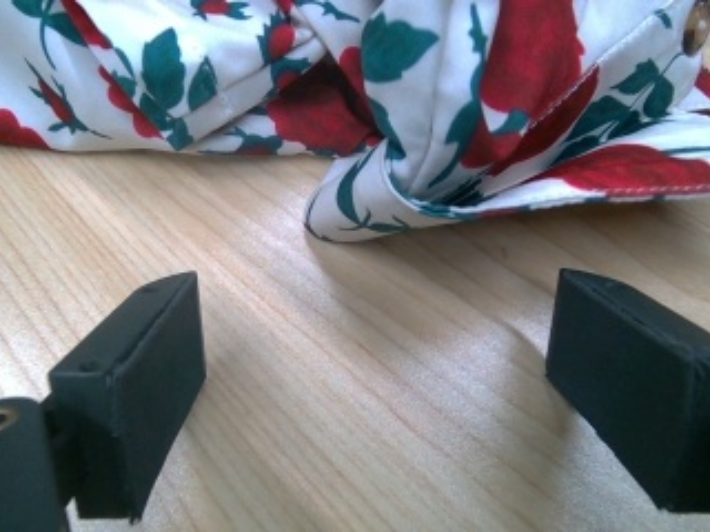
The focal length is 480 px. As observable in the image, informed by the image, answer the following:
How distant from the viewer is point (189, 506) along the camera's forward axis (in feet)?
0.290

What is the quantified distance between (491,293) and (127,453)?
0.272 feet

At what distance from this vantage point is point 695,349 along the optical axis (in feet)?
0.194

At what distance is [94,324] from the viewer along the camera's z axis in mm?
105

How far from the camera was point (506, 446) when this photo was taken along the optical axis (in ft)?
0.319

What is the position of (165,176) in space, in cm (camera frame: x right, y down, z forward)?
(-5.1, -2.4, 12.6)

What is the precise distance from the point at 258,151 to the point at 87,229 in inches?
1.89

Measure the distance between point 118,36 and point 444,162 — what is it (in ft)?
0.262

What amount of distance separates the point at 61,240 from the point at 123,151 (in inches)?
1.20

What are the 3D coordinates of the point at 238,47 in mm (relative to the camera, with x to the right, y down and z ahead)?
(-27, -51, 110)

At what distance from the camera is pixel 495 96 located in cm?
8.7

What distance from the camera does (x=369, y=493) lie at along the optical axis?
0.300ft

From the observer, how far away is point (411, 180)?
0.096 meters

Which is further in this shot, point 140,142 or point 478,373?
point 140,142

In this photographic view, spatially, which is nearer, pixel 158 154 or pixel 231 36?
pixel 231 36

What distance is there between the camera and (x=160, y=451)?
7.0cm

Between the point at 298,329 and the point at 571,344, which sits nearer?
the point at 571,344
